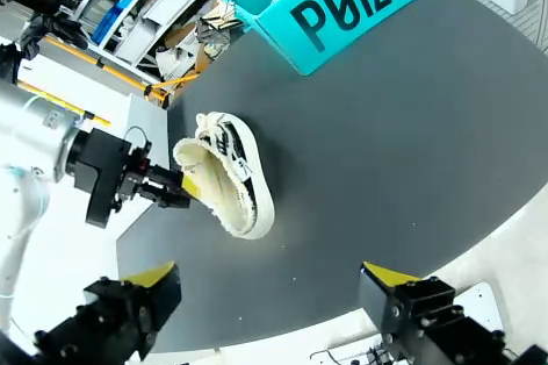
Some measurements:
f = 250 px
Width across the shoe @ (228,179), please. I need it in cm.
12.2 centimeters
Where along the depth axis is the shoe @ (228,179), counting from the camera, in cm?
Estimated at 37.2 centimeters.
